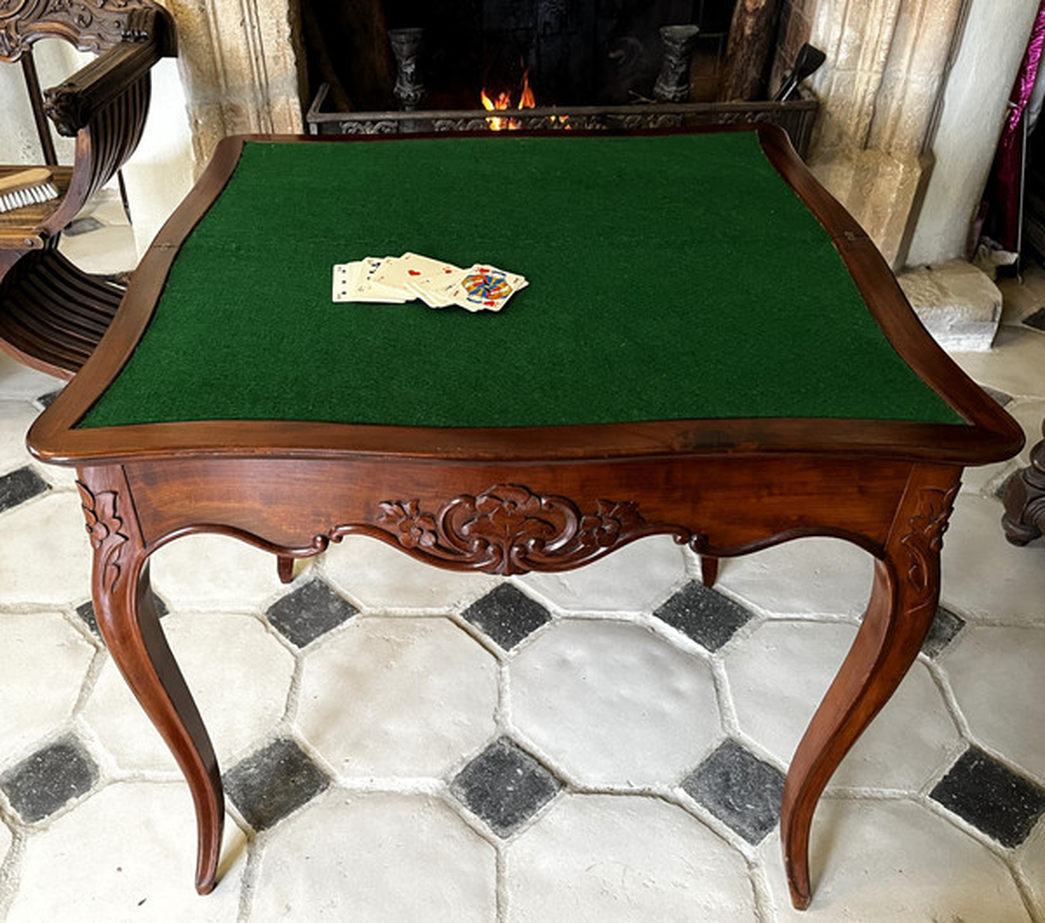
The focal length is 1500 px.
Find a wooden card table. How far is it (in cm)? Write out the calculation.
Pixel: (532, 397)
Opposite edges: (65, 390), (1019, 432)
Size in pixels = √((1019 - 65)² + (432 - 390)²) = 955 px
True size ≈ 84.0 cm
Depth = focal length · true size / size in pixels = 1500 · 84.0 / 955 = 131.9 cm
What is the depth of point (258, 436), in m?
1.219
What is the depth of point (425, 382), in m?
1.289
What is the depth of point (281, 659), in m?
1.808
